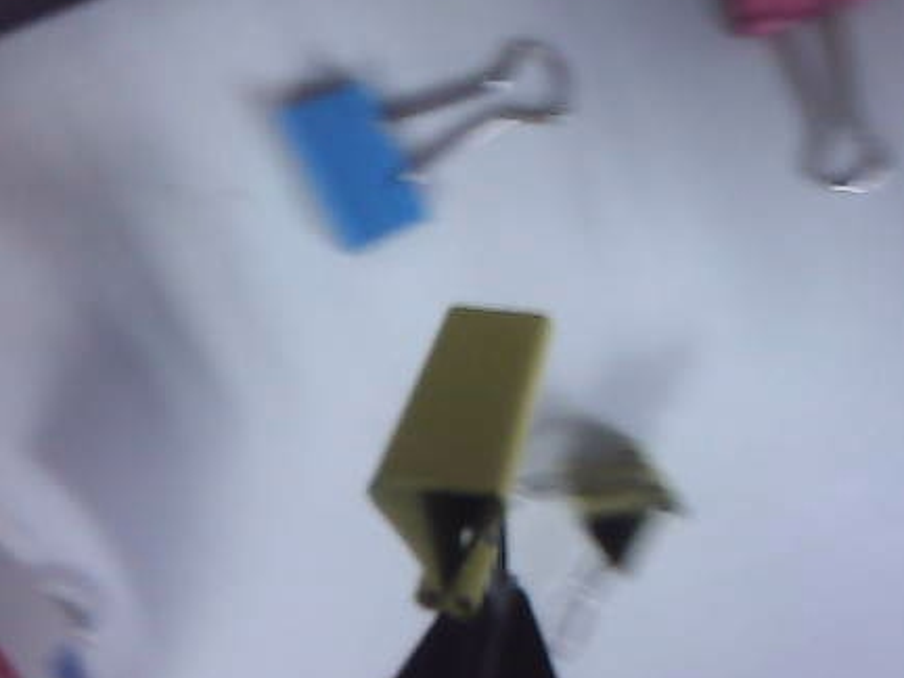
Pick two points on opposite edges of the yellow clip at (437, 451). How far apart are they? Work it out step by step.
Real span ≈ 1.2 cm
Endpoints: (391, 441), (515, 470)
Apparent span = √((515 − 391)² + (470 − 441)²) = 127 px
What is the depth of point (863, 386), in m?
0.182
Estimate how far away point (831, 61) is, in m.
0.175
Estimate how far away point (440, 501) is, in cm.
8.2
